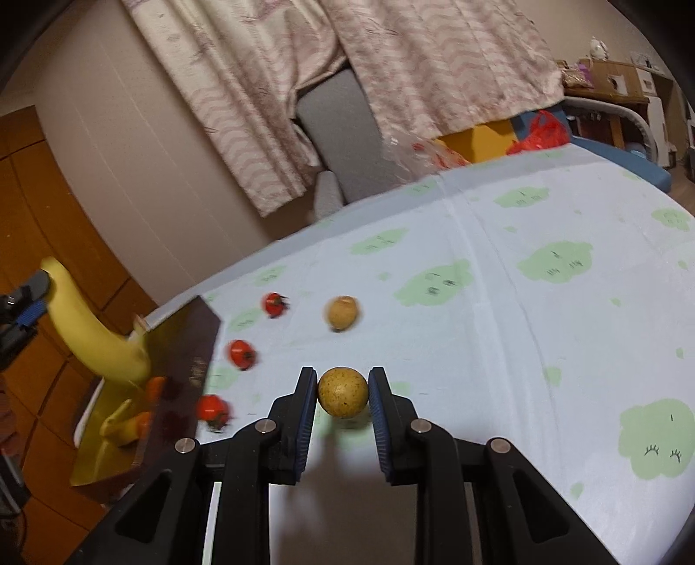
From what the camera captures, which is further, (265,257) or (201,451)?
(265,257)

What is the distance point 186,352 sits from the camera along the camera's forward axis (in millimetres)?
255

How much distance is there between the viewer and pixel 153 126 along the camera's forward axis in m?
0.88

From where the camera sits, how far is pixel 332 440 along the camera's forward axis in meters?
0.15

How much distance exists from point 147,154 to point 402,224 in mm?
1475

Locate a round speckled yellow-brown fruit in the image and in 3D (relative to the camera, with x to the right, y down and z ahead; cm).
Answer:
(343, 391), at (0.1, 3.8, 11.0)

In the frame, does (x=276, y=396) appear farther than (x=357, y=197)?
No

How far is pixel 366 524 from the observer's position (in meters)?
0.10

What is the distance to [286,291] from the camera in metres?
0.33

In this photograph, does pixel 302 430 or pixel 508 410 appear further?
pixel 508 410

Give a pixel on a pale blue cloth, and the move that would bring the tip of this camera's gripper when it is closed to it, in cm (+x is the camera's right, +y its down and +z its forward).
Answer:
(543, 325), offset (12.6, -2.2, 0.2)

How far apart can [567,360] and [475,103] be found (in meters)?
1.01

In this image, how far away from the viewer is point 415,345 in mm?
177

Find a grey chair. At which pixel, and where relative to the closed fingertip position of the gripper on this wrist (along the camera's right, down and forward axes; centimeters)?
(339, 130), offset (-0.9, -66.2, 68.9)

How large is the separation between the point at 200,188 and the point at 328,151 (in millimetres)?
740

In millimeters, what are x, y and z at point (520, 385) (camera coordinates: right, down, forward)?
(97, 45, 116)

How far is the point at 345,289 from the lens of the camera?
27.2 centimetres

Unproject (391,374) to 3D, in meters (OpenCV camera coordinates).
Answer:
(0.032, 0.047, 0.169)

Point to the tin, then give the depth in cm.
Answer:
(191, 348), 26.7 cm

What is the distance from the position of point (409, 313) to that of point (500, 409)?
105 mm

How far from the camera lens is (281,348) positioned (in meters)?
0.25
